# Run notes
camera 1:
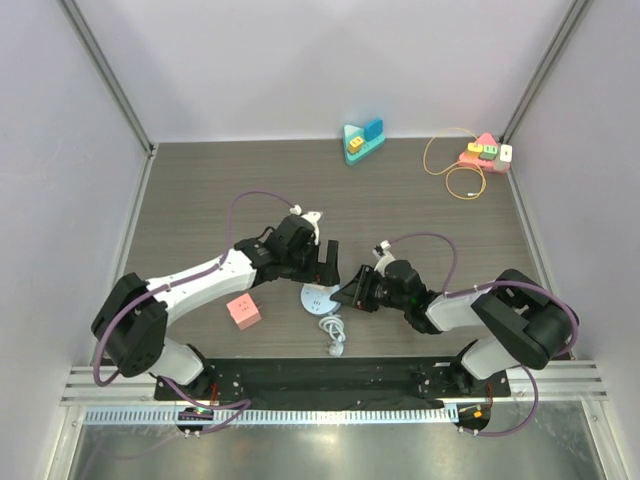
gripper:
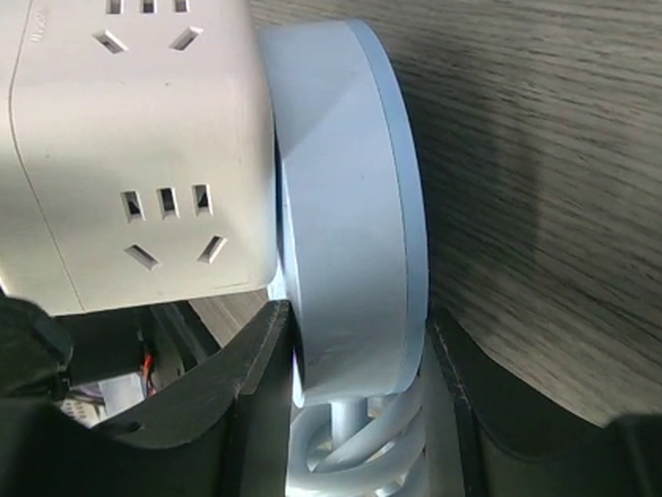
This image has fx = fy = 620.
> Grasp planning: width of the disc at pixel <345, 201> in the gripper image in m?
Around 0.03 m
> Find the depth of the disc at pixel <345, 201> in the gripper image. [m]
Around 0.12 m
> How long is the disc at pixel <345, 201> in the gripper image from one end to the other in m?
Around 0.09 m
